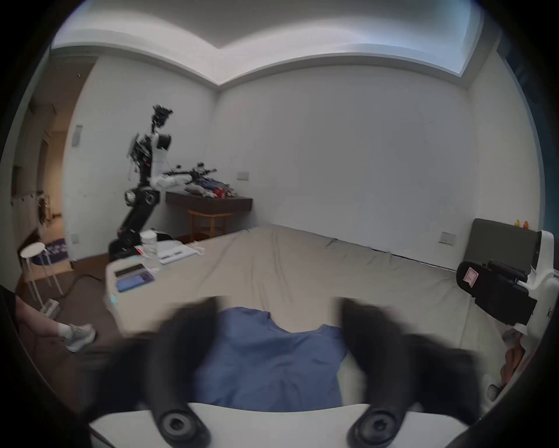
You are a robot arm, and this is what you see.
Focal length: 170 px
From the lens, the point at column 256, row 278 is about 680 mm away.
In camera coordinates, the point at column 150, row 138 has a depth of 898 mm.
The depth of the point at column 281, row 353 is 320 mm.
